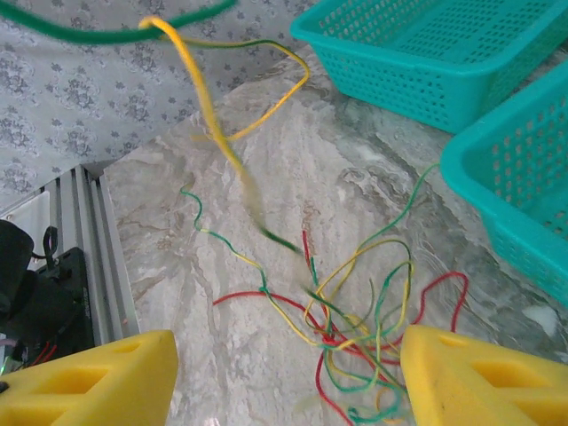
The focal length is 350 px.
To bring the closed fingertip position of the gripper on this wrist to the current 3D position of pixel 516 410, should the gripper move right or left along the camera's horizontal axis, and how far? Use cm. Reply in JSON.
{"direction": "right", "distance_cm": 3.6}

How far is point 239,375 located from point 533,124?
0.974 feet

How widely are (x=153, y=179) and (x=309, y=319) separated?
32.5 cm

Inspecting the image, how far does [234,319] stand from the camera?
0.323m

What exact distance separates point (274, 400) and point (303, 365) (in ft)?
0.112

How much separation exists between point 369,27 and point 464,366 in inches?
20.11

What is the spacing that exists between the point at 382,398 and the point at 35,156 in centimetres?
61.8

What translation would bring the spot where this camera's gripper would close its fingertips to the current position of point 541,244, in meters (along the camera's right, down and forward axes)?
(0.129, -0.020, 0.080)

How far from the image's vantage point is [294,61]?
58.2cm

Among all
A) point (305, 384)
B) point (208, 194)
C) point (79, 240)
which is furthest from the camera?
point (79, 240)

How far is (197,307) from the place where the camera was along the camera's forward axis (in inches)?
13.57

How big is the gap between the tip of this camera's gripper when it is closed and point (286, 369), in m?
0.209

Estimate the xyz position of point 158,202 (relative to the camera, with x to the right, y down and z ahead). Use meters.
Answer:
(-0.171, -0.014, 0.466)

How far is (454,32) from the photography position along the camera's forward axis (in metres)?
0.481

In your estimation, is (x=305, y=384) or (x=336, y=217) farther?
(x=336, y=217)

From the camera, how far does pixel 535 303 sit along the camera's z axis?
0.252m

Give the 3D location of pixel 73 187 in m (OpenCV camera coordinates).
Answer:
(-0.349, -0.042, 0.567)

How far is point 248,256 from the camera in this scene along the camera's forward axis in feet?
1.189

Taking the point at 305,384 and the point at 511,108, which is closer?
the point at 511,108

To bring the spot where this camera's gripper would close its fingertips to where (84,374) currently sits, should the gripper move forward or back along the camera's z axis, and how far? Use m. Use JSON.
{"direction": "back", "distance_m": 0.021}

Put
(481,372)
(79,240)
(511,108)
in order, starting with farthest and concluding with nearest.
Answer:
(79,240), (511,108), (481,372)

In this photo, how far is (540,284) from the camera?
9.70 inches

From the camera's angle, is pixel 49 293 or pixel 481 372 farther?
pixel 49 293

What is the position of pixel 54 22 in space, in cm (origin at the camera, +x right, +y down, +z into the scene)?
(-31.8, -26.3, 47.4)

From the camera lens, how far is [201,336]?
0.323 metres

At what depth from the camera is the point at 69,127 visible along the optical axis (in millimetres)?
562

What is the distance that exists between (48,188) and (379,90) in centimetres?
55.5
